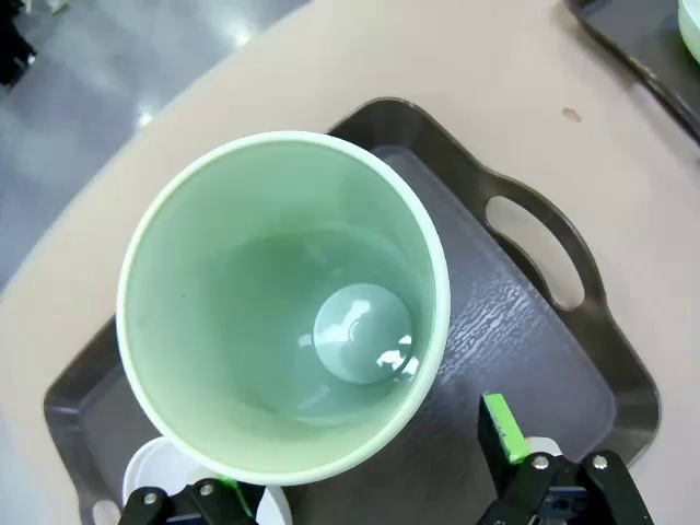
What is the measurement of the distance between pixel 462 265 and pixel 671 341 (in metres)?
0.182

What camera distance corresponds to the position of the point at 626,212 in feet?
0.797

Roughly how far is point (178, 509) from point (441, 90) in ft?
0.955

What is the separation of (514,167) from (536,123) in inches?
1.82

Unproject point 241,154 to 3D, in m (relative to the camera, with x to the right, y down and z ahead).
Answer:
(-0.027, -0.030, 0.097)

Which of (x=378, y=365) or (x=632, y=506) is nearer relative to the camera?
(x=632, y=506)

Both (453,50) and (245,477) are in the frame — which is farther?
(453,50)

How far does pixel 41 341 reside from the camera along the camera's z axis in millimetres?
249

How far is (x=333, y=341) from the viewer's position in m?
0.208

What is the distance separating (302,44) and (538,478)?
0.319 m

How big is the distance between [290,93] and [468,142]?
0.442 ft

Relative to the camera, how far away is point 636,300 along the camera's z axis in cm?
23.1

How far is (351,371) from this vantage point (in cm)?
20.5

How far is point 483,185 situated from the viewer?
0.245 m

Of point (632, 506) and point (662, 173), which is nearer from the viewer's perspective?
point (632, 506)

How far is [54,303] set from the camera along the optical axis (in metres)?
0.256

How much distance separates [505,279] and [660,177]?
0.176m

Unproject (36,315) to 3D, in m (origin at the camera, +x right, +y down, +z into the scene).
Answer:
(-0.252, 0.037, 0.255)

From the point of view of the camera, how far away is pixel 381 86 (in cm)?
27.0

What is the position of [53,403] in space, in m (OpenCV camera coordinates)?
(-0.228, 0.103, 0.240)

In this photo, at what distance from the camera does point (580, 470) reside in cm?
8.2
